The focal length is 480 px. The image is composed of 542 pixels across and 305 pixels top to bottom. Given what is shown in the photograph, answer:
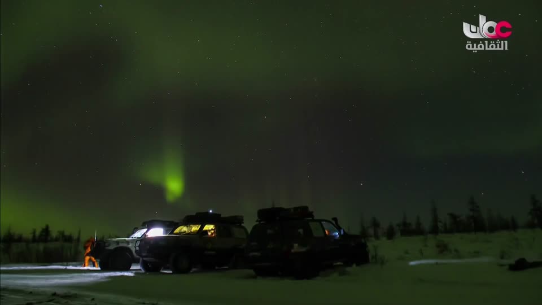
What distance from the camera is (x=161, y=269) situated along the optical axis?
1906 centimetres

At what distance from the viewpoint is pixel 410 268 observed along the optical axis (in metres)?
12.8

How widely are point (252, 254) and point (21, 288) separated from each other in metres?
6.03

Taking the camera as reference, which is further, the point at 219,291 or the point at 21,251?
the point at 21,251

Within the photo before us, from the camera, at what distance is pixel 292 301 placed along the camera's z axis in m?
9.04

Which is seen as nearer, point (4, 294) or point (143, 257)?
point (4, 294)

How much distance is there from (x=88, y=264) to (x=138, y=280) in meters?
8.64

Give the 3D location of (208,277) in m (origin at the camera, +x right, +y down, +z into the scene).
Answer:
(-1.85, 3.72, 14.12)

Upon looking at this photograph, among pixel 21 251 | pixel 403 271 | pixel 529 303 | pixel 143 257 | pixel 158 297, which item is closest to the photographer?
pixel 529 303

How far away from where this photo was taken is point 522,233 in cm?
2191

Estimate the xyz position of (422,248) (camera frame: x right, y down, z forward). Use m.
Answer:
(6.49, 4.11, 20.42)

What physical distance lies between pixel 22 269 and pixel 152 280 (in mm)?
9771

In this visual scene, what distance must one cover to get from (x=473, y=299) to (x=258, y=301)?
3.93 metres

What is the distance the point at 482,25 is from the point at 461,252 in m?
8.20

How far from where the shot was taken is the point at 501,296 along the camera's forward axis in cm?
851

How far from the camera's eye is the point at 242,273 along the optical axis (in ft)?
52.1

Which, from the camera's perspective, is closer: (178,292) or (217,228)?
(178,292)

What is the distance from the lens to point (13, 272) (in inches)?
723

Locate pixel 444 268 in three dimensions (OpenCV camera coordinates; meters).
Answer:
(4.46, 2.98, 12.25)

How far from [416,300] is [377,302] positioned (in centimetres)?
72

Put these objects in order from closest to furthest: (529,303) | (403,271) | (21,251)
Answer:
(529,303), (403,271), (21,251)

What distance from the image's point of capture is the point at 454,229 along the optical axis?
2825 centimetres

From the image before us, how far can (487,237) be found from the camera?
21969mm
